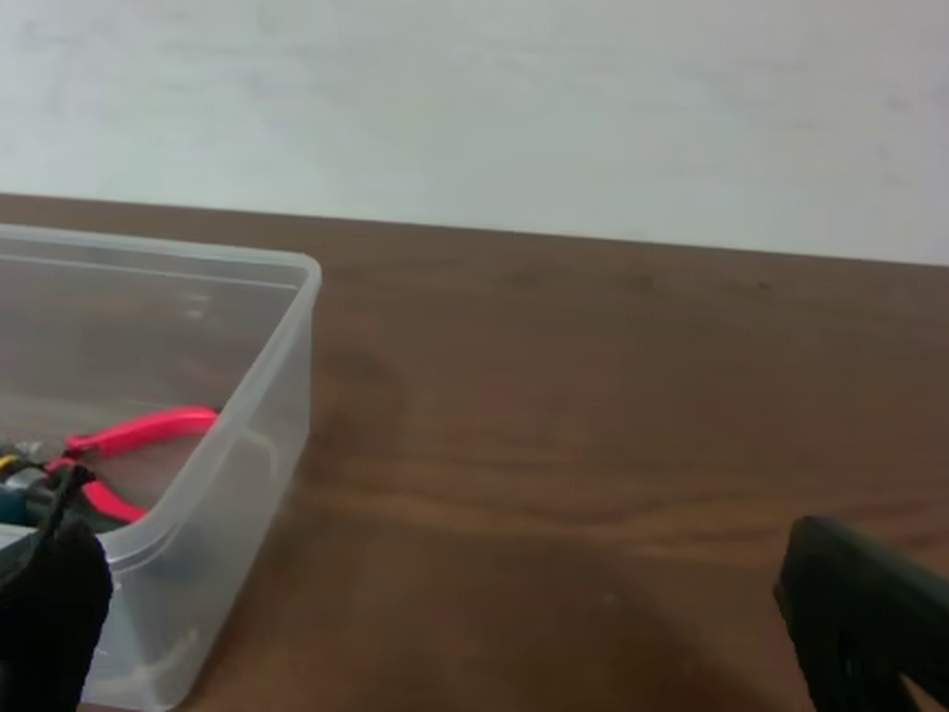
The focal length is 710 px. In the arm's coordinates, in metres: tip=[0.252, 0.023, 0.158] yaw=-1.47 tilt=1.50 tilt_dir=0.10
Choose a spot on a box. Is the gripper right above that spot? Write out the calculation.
Box: pixel (44, 332)
Going straight down, the gripper lands: below the picture
Gap right in the picture ≈ -0.209 m
Gap up in the picture ≈ 0.251 m
Picture right, in the arm's axes = (cos(yaw), sin(yaw)) = (cos(-1.47), sin(-1.47)) = (0.101, -0.995)
Picture up, in the arm's axes = (-sin(yaw), cos(yaw)) = (0.995, 0.101)
Move = gap right · picture right + gap up · picture up = -0.209 · (0.101, -0.995) + 0.251 · (0.995, 0.101) = (0.229, 0.233) m
New position = tip + move = (0.252, 0.023) + (0.229, 0.233) = (0.481, 0.256) m
Distance to move = √(0.229² + 0.233²) = 0.327 m
Lined up (within 0.02 m)? 0.327 ≥ 0.02, so no
